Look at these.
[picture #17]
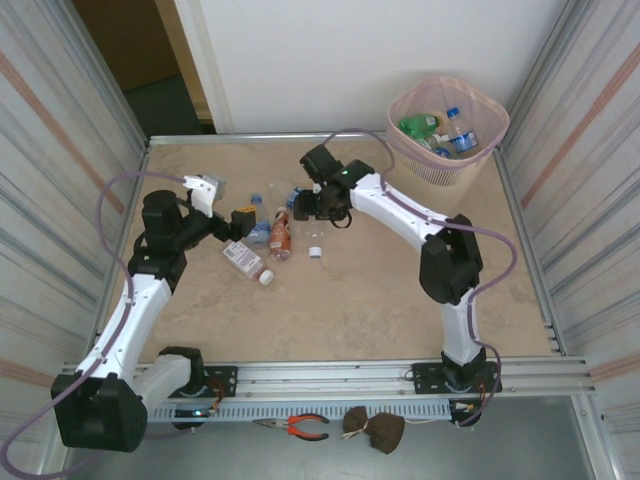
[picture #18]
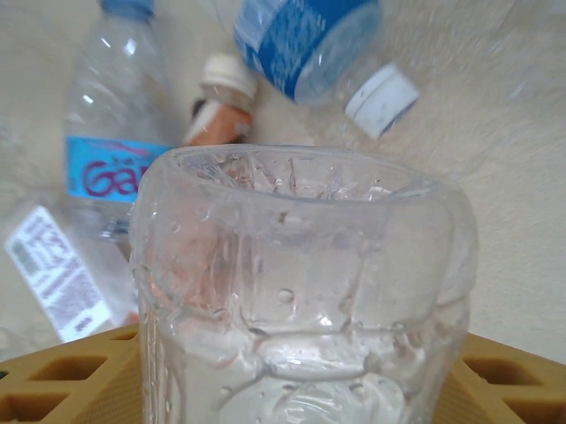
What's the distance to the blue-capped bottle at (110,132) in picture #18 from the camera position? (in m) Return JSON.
{"result_m": 0.212}
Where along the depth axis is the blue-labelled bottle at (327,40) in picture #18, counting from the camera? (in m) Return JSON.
{"result_m": 0.150}
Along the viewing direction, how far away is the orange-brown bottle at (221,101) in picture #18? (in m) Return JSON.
{"result_m": 0.197}
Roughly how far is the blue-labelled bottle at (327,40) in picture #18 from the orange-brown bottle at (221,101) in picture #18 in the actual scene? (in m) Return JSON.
{"result_m": 0.072}
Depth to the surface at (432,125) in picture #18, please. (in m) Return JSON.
{"result_m": 0.195}
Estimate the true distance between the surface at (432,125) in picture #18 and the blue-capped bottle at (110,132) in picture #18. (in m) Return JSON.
{"result_m": 0.190}
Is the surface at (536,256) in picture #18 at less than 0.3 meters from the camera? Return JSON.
{"result": true}
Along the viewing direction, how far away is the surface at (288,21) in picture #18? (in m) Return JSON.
{"result_m": 0.152}
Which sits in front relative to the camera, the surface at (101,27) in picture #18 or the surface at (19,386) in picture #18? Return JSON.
{"result": "surface at (19,386) in picture #18"}
